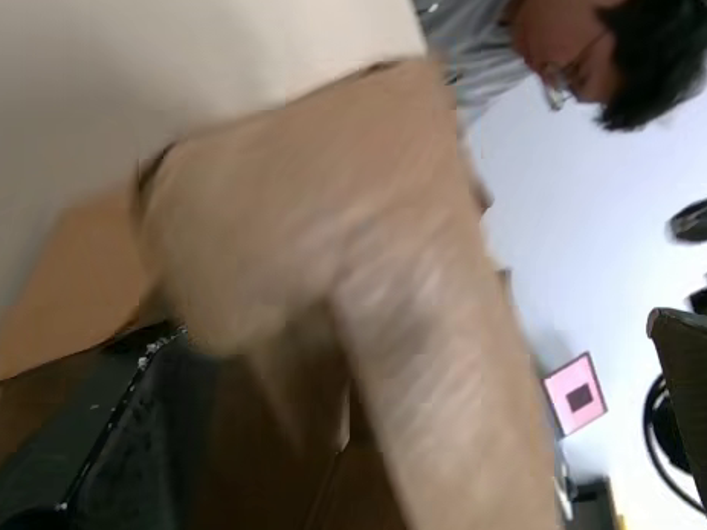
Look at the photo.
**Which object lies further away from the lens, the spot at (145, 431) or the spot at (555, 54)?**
spot at (555, 54)

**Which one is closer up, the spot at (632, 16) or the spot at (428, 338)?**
spot at (428, 338)

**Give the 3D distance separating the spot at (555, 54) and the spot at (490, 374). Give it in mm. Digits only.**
891

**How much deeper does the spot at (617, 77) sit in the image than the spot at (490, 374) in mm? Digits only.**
750

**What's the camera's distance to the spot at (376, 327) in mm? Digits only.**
79

